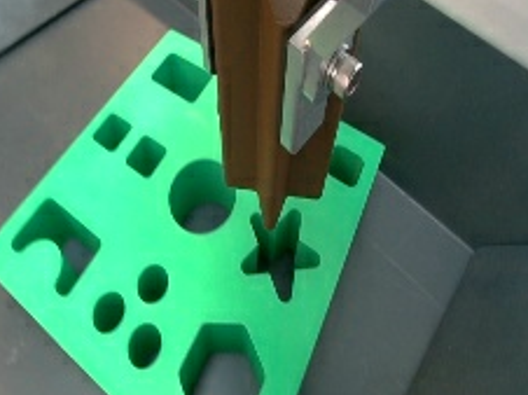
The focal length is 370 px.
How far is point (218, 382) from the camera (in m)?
0.272
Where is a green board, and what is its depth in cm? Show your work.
Position in the image: (108, 253)
Endpoints: (46, 175), (321, 325)
Span in pixels = √((321 − 46)² + (325 − 175)²) = 313 px
Real span ≈ 23.1 cm
Distance from the camera = focal length × real span ÷ span in pixels = 370 × 23.1 ÷ 313 = 27.3 cm
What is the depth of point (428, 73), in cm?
29.5
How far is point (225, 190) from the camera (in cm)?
32.0
